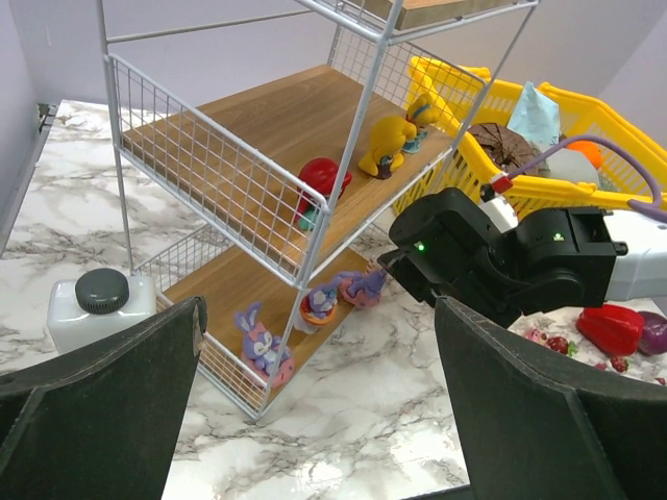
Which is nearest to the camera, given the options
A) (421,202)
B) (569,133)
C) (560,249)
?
(560,249)

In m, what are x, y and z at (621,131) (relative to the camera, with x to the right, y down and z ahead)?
(0.534, -0.230, 0.755)

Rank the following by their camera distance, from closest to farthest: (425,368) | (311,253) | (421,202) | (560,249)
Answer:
1. (311,253)
2. (560,249)
3. (421,202)
4. (425,368)

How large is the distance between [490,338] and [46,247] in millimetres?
581

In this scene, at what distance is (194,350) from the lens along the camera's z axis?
0.139 metres

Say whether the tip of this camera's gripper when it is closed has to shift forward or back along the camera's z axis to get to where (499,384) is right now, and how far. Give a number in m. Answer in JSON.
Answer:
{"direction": "back", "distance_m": 0.057}

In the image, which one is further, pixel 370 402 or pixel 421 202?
pixel 370 402

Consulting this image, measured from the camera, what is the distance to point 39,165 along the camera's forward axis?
0.602 m

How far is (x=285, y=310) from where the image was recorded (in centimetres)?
53.7

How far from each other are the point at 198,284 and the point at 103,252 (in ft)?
0.441

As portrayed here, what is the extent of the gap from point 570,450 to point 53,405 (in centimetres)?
8.7

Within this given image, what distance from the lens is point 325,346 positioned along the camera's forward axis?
1.751 feet

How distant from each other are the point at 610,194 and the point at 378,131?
383mm

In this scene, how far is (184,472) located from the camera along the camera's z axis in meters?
0.394

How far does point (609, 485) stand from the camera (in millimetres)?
60

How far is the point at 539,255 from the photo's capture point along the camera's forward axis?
0.317m

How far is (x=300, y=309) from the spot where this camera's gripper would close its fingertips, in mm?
347

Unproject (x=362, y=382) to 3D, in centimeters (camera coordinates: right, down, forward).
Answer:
(3.3, 16.1, 51.4)

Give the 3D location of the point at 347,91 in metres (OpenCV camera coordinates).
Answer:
(0.013, -0.193, 0.480)

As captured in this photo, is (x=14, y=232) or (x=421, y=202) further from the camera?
(x=14, y=232)

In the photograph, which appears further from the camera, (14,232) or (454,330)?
(14,232)

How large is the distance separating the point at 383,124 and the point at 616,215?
0.203 m

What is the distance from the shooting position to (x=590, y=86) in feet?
3.140

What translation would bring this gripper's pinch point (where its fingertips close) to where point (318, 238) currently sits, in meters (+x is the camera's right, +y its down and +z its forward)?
(-0.004, -0.029, 0.096)

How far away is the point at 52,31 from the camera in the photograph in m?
0.649

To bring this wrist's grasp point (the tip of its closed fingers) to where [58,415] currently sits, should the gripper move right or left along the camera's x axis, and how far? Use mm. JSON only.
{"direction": "left", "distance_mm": 43}

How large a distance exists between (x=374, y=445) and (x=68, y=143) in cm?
64.9
